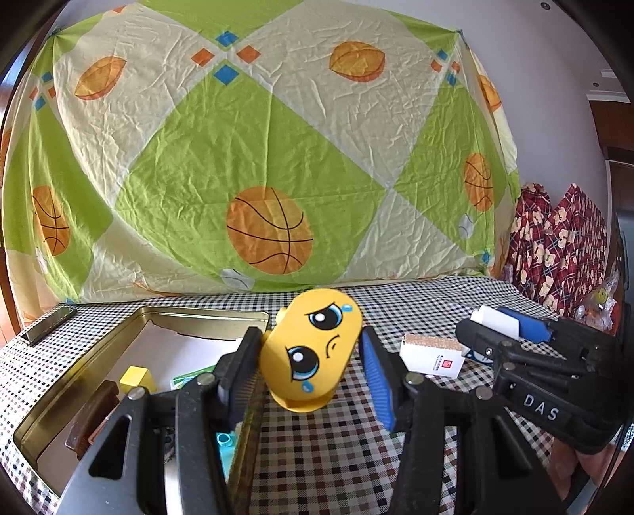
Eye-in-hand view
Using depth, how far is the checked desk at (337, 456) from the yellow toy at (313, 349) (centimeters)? 12.2
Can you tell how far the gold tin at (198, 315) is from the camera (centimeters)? 29.5
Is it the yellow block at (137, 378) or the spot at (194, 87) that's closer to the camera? yellow block at (137, 378)
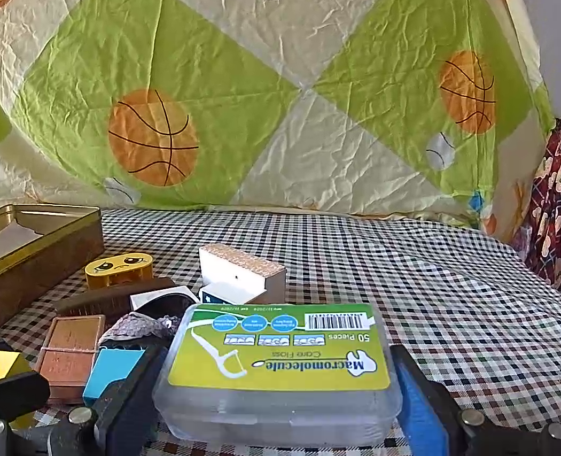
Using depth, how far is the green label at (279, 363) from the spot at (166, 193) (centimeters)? 46.8
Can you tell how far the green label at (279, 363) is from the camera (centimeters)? 9.5
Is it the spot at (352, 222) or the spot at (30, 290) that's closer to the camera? spot at (30, 290)
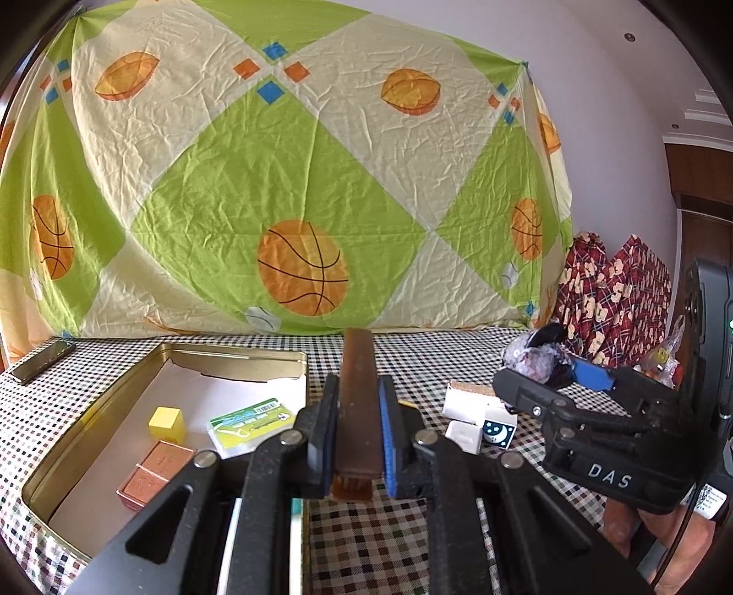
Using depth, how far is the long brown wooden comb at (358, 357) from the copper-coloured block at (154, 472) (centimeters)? 17.7
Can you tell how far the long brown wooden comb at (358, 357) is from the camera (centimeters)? 12.7
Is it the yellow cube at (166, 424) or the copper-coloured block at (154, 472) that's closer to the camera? copper-coloured block
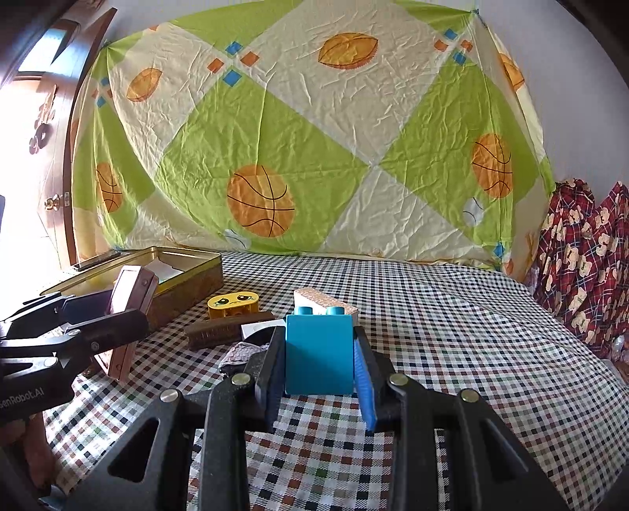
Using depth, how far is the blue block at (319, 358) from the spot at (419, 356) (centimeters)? 16.6
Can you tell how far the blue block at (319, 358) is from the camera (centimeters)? 10.3
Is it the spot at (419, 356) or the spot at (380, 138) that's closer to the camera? spot at (419, 356)
